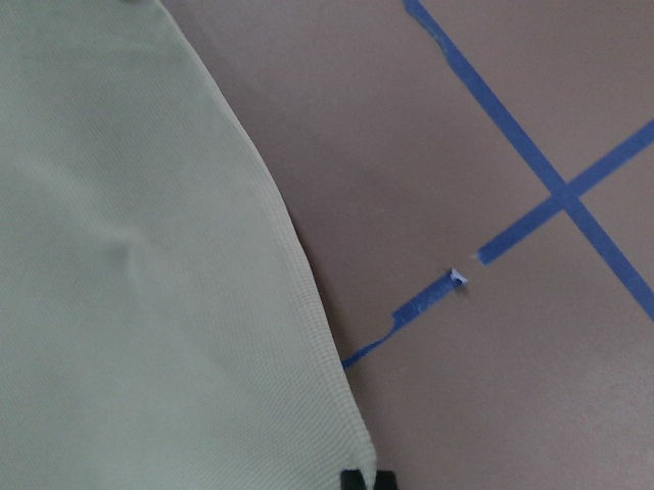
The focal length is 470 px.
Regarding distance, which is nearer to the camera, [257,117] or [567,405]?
[567,405]

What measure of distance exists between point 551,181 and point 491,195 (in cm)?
3.5

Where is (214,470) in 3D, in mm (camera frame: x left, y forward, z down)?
(63, 260, 125)

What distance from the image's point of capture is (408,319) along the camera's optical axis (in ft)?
0.92

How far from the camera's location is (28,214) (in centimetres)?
29.3

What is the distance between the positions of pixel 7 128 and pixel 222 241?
0.16 m

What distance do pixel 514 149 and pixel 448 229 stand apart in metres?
0.06

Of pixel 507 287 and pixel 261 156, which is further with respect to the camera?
pixel 261 156

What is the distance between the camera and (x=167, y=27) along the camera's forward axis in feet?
1.01

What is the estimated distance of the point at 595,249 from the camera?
270 mm

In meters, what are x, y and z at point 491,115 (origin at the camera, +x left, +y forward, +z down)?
(-0.097, 0.281, -0.076)

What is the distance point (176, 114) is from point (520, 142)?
21.1 centimetres

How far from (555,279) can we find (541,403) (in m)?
0.07

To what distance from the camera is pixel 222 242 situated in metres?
0.28

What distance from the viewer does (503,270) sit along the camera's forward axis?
0.28 m

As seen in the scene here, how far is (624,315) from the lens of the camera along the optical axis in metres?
0.27

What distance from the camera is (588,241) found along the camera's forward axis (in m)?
0.27

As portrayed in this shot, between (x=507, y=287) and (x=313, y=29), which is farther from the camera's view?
(x=313, y=29)

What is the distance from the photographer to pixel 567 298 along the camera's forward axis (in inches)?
10.63

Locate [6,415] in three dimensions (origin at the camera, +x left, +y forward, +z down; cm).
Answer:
(19.5, 28.5, 10.5)
